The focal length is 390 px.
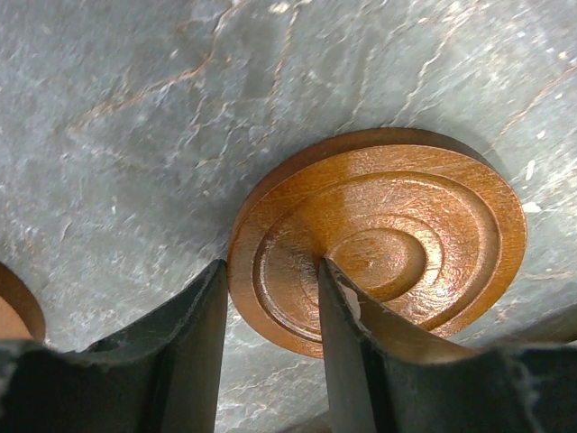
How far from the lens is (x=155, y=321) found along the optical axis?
8.6cm

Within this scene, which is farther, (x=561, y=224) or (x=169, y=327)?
(x=561, y=224)

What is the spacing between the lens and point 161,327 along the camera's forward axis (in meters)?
0.082

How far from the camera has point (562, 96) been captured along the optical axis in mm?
119

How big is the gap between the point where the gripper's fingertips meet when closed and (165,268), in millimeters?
43

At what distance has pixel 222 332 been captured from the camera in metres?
0.123

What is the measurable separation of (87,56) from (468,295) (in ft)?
0.507

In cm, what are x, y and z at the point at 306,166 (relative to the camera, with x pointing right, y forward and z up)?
(0.5, 12.0, 1.5)

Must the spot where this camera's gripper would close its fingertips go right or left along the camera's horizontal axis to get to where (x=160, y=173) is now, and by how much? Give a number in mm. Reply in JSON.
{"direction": "left", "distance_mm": 37}

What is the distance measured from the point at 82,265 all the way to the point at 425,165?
132 mm

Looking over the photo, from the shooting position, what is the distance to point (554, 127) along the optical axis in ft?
0.411

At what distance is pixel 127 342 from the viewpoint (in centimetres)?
7.2

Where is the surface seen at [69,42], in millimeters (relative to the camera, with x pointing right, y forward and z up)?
(-59, 103, 47)

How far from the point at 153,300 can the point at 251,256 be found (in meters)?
0.057

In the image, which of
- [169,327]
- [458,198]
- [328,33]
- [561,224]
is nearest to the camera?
[169,327]

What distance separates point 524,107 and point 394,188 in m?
0.046

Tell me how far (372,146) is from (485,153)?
0.042m

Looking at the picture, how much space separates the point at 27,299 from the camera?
157 mm

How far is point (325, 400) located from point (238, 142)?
0.549 feet

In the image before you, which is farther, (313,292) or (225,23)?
(313,292)

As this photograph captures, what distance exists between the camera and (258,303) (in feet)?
0.498

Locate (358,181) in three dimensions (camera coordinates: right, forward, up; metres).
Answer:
(0.022, 0.124, 0.011)

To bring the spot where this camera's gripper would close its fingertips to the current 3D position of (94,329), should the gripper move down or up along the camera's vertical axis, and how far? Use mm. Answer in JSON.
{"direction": "down", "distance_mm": 33}

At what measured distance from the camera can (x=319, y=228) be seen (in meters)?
0.134

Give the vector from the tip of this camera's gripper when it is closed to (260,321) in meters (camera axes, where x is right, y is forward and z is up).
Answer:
(-0.005, 0.009, -0.023)

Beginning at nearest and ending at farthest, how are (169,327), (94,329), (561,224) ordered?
(169,327), (561,224), (94,329)

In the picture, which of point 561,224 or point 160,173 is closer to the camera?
point 160,173
